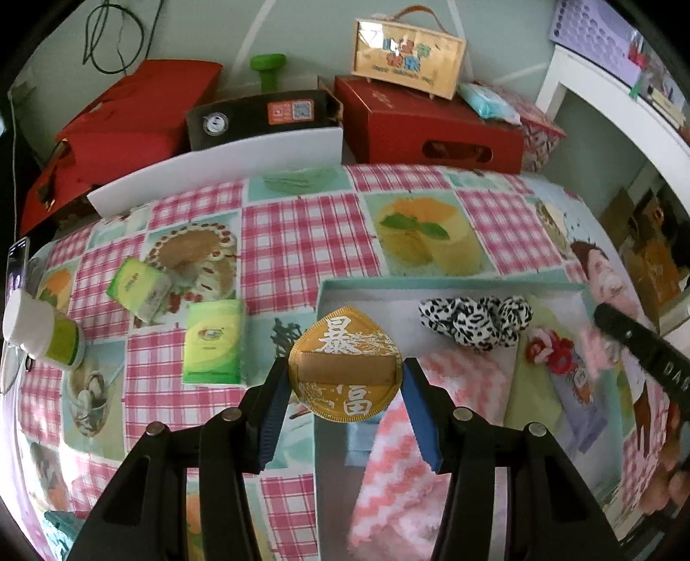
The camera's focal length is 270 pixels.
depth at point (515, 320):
0.155 m
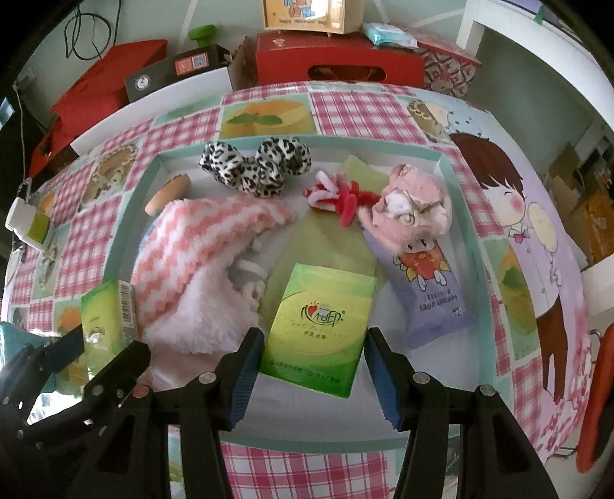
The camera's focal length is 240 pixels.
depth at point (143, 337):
0.119 m
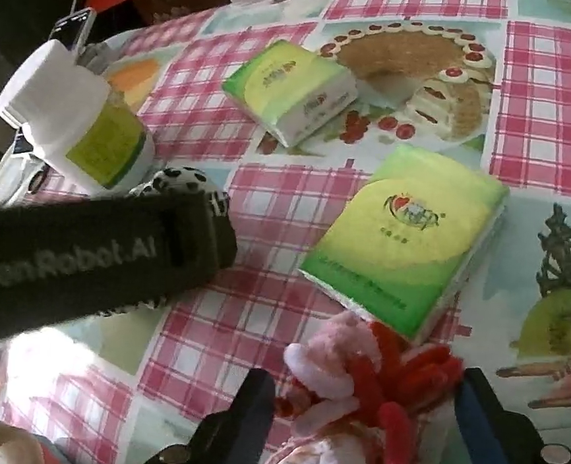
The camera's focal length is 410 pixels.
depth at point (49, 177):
0.311 m
